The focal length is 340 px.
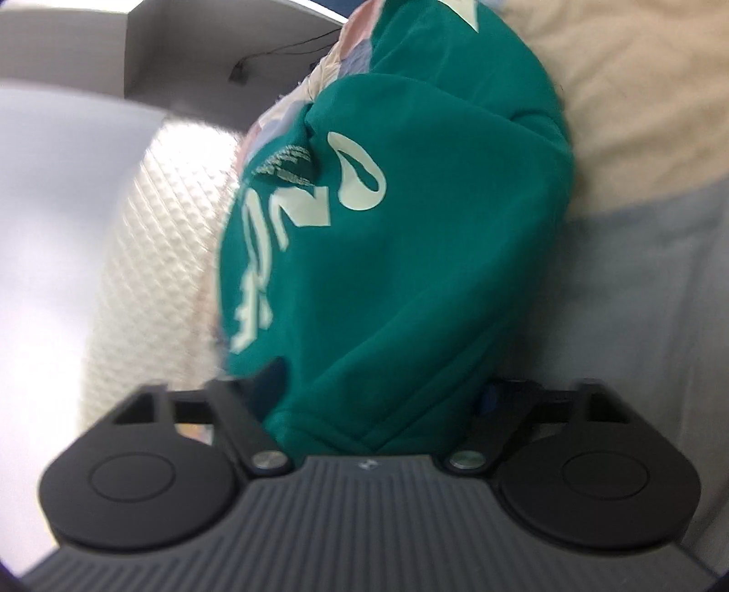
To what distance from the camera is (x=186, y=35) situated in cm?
106.8

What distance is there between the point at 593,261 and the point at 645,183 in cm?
4.5

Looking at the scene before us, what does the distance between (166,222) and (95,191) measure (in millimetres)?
425

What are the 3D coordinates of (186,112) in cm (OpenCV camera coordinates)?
(-79.9, -76.0, 118.0)

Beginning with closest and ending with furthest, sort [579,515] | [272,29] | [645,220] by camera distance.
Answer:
[579,515]
[645,220]
[272,29]

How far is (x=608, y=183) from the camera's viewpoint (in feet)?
0.410

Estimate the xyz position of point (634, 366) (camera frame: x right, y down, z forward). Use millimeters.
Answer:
(105, 32, 101)

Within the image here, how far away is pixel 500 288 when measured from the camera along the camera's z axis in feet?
0.370

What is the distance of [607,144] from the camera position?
0.415ft

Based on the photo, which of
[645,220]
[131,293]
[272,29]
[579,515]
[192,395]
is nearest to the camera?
[579,515]

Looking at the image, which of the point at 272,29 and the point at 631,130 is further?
the point at 272,29

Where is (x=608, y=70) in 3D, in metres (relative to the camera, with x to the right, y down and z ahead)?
(0.133, -0.120, 0.123)

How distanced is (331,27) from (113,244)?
1.235 meters

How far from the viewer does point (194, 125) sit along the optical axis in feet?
3.831

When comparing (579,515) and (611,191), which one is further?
(611,191)

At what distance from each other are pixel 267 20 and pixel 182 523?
164.8 centimetres

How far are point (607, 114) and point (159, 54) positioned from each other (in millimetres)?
1785

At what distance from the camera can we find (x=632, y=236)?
111 millimetres

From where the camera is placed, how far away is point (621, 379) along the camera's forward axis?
4.13 inches

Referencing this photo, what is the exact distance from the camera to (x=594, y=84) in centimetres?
13.3

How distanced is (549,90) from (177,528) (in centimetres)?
21.6

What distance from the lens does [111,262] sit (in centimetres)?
88.1

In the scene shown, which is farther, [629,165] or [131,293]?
[131,293]
